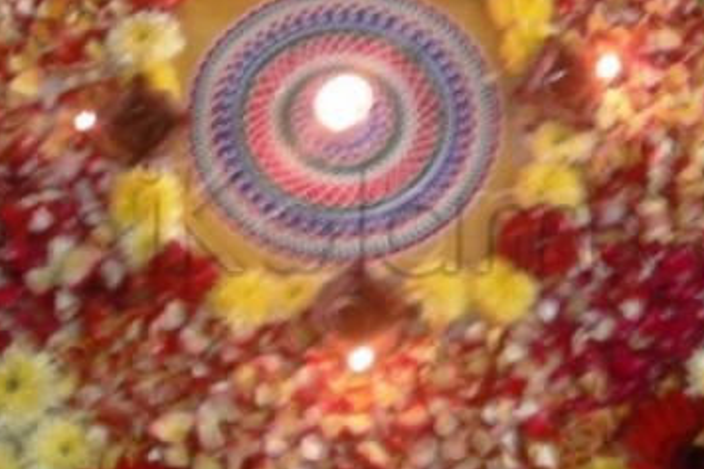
**Could you estimate how far the yellow chrysanthemum flower at pixel <16, 386> is from the camera?**
about 1.22 meters

**Can you tell how far the central circular medallion is from the camera?**
about 1.27 meters

**Give me the range from the camera to the surface at <576, 386>.**
about 1.23 meters

**Estimate how far from the lens the surface at <141, 462> is.**
about 1.21 meters

**Let me know whether the surface at <592, 147> is farther from the camera than 3 meters. (yes/no)**
no

